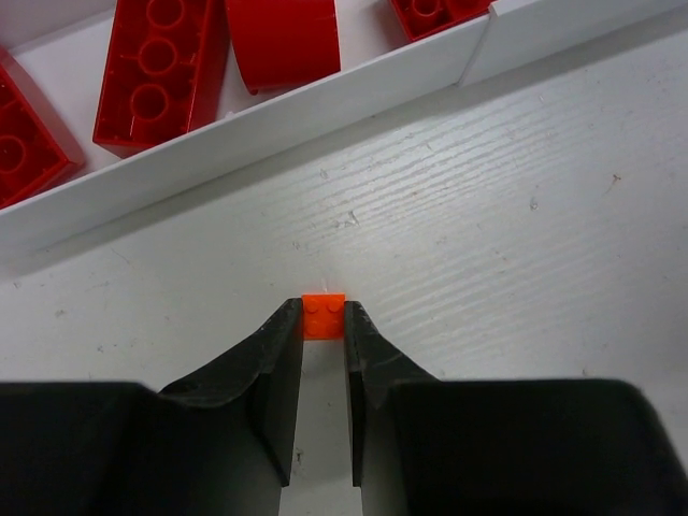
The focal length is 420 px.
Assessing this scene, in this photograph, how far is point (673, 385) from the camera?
0.15 m

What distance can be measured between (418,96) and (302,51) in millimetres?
49

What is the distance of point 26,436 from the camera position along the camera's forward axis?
3.1cm

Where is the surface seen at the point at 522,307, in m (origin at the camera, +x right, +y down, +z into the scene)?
(0.066, 0.016, 0.155)

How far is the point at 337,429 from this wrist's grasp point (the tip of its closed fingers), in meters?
0.04

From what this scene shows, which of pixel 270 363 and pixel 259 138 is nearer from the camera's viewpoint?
pixel 270 363

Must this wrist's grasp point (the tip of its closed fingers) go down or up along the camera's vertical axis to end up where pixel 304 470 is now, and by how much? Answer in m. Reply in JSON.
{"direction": "down", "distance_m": 0.059}

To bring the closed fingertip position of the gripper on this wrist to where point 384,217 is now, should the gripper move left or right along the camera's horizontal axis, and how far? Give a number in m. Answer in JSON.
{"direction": "right", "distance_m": 0.020}

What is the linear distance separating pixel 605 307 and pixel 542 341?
1.07 inches

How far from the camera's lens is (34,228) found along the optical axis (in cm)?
13.9

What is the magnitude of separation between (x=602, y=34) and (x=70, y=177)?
8.13 inches

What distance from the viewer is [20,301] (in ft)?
0.52

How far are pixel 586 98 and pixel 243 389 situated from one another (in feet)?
0.54

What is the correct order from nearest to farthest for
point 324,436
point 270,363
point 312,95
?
point 270,363
point 312,95
point 324,436

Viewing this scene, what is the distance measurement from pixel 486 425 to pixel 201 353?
14.1cm

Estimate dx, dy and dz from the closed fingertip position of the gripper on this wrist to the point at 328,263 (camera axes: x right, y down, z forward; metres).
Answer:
(-0.001, -0.016, 0.008)

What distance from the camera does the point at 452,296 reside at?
6.14 inches

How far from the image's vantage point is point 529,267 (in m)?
0.16

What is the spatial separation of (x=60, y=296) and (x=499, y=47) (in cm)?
18.1

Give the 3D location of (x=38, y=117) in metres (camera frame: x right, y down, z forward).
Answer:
(-0.100, -0.048, 0.135)

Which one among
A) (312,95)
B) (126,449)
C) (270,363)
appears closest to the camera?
(126,449)

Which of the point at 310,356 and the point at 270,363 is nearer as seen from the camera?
the point at 270,363

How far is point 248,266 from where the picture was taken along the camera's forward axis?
15.7 centimetres

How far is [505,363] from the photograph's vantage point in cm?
15.4

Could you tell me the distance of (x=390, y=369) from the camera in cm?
8.5

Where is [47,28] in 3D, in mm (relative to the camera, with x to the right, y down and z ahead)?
(-113, -89, 158)

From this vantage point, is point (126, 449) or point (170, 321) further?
point (170, 321)
